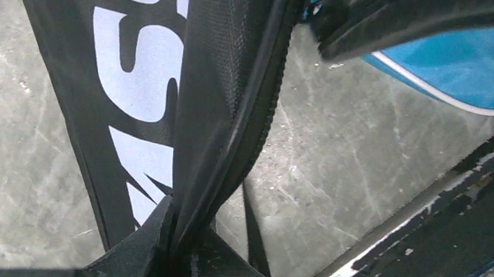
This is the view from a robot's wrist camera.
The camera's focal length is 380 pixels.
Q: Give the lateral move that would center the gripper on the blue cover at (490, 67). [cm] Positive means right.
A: 13.8
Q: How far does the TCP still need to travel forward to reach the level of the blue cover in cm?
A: 6.2
